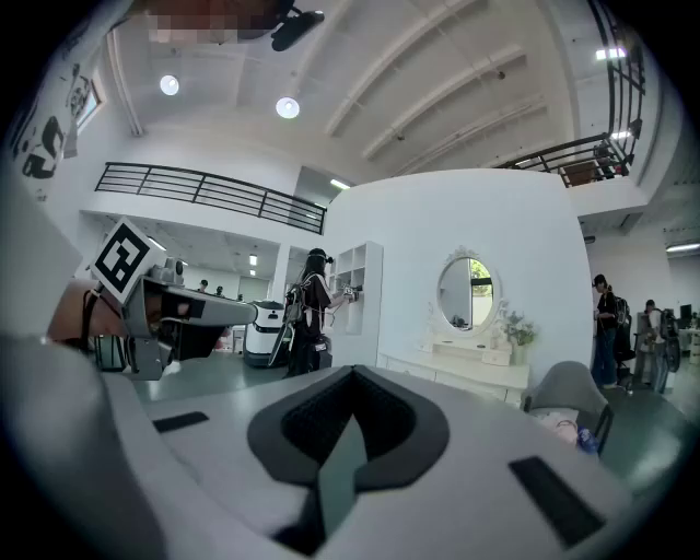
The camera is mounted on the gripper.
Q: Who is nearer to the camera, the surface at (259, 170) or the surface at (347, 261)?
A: It looks like the surface at (347, 261) is nearer.
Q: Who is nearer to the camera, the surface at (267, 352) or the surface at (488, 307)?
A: It looks like the surface at (488, 307) is nearer.
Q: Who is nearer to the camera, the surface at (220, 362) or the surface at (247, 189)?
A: It looks like the surface at (220, 362) is nearer.
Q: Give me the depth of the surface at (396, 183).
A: It's about 2.08 m away.
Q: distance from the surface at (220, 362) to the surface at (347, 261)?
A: My estimate is 2.70 m.
